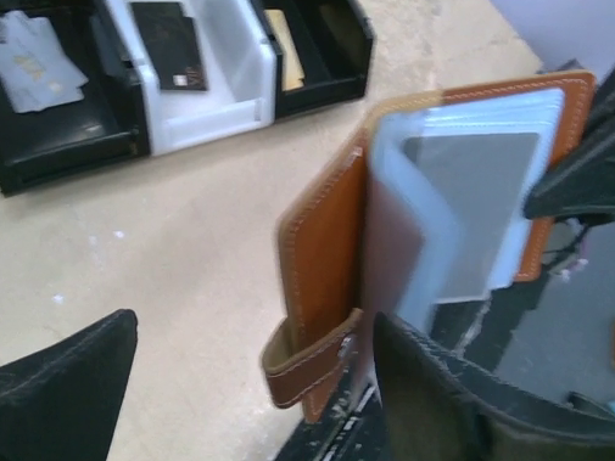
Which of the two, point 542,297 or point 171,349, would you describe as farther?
point 542,297

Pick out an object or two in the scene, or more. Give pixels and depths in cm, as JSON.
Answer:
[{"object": "grey rectangle", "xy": [470, 173], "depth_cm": 18.8}, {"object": "tray", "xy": [68, 152], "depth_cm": 35.3}]

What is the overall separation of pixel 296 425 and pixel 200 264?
169 millimetres

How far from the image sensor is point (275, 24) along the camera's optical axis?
1.712ft

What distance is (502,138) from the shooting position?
18.1 centimetres

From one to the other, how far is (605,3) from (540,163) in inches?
25.54

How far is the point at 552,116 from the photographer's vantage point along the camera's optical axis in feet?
0.591

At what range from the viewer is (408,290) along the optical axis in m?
0.140

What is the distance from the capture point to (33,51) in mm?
398

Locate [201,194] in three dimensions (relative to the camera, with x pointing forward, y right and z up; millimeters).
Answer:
(439, -99, 34)

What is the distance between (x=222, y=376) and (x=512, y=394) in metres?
0.350

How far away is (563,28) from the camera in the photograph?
28.75 inches

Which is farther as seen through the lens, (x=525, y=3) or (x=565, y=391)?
(x=525, y=3)

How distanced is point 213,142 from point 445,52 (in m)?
0.363

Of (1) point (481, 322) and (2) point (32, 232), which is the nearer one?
(2) point (32, 232)

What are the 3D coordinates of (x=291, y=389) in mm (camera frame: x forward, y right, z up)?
(150, -5, -51)

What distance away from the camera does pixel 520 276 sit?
23.0 centimetres

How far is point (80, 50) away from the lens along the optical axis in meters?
0.418
